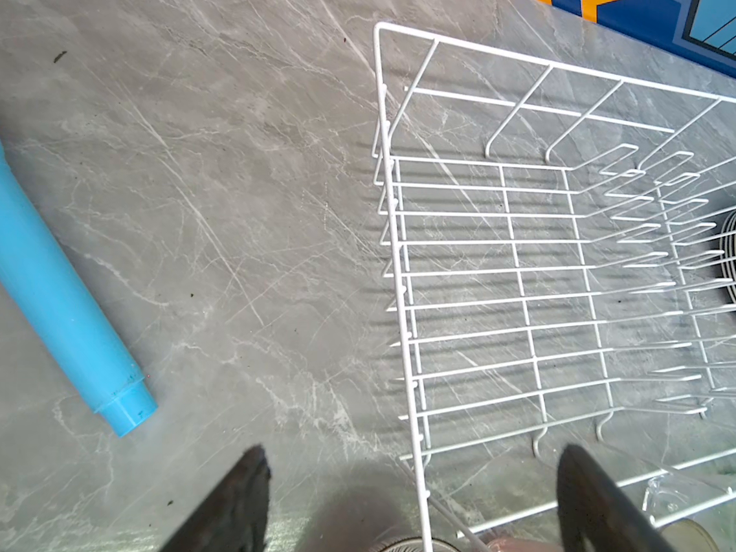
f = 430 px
Query: Looking at this photo, is pixel (236, 61) or pixel (62, 220) farther from where the picture was taken?
(A) pixel (62, 220)
(B) pixel (236, 61)
Result: (B)
Query: Compute the depth of pixel (596, 517) in camera coordinates.
(A) 7.7 cm
(B) 66.5 cm
(C) 32.3 cm
(D) 15.7 cm
Result: (A)
Query: Can you tell how far pixel (222, 114) is from the camera?
(A) 20.7 cm
(B) 36.5 cm
Result: (B)
Query: Estimate depth: pixel (100, 75).
(A) 14.5 cm
(B) 9.4 cm
(C) 22.4 cm
(D) 34.4 cm
Result: (D)
Query: What is the true 3D distance from pixel (596, 517) to pixel (222, 114)?
(A) 21.3 cm
(B) 36.9 cm
(C) 12.3 cm
Result: (B)
Query: Camera distance of pixel (324, 342)?
(A) 70.4 cm
(B) 35.4 cm
Result: (B)
Query: distance pixel (70, 149) and pixel (62, 220)
(A) 2.4 cm
(B) 3.5 cm
(C) 5.0 cm
Result: (C)
Query: What is the distance between the camera and pixel (70, 149)?
(A) 20.1 cm
(B) 32.8 cm
Result: (B)
